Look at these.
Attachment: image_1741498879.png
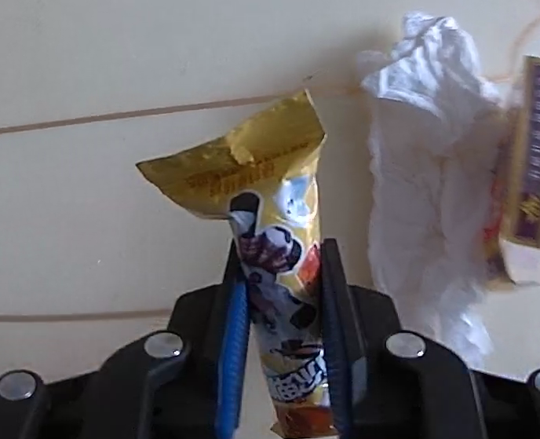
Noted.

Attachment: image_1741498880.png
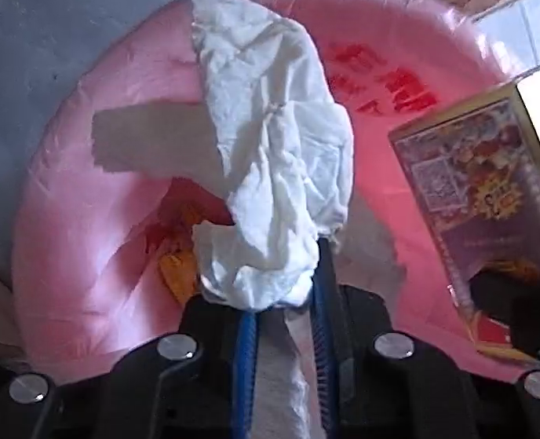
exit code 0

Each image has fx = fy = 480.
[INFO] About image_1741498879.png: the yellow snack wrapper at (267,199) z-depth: 96 mm
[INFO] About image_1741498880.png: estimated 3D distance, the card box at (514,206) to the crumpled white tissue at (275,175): 72 mm
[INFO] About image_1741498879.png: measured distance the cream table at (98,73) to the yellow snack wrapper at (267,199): 183 mm
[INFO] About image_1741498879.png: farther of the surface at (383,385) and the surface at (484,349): The surface at (484,349)
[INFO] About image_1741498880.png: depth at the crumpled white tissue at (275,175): 96 mm
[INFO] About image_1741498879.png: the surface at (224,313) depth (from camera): 91 mm
